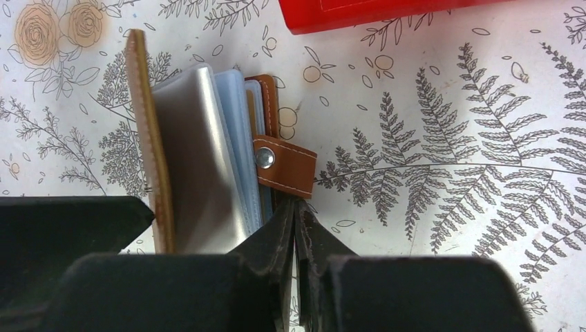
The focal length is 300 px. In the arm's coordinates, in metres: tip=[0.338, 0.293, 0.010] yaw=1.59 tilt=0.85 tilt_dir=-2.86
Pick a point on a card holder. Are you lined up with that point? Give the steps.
Card holder: pixel (216, 155)
Going straight down, the gripper lands at: (297, 204)
Error right in the image ≈ -0.025 m
Error up in the image ≈ 0.025 m
Image right, in the arm's axes = (cos(yaw), sin(yaw)) = (cos(1.59), sin(1.59)) = (-0.019, 1.000)
Image up, in the arm's axes = (-sin(yaw), cos(yaw)) = (-1.000, -0.019)
Move = error right × image right + error up × image up = -0.025 × (-0.019, 1.000) + 0.025 × (-1.000, -0.019) = (-0.025, -0.025) m
New position = tip + move = (0.338, 0.293) + (-0.025, -0.025) = (0.313, 0.268) m
Distance to move = √((-0.025)² + (-0.025)²) = 0.035 m
Lined up (within 0.02 m)? 0.035 ≥ 0.02, so no
